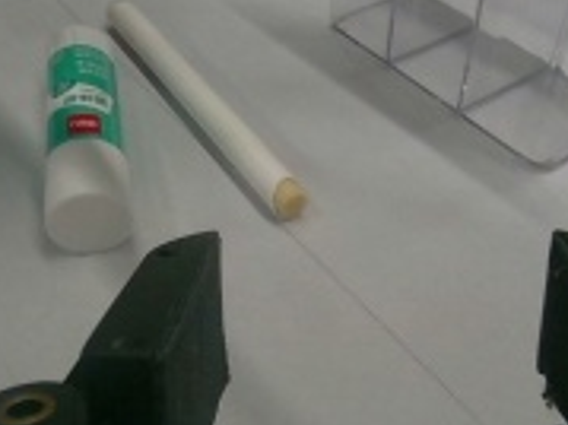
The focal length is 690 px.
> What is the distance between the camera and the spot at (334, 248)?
I'd estimate 22 centimeters.
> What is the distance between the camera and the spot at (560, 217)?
I'd estimate 23 centimeters.
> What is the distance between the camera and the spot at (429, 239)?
I'd estimate 22 centimeters.
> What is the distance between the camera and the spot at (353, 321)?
I'd estimate 20 centimeters.
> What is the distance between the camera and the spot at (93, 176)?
I'd estimate 21 centimeters.
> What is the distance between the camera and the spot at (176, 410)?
I'd estimate 7 centimeters.
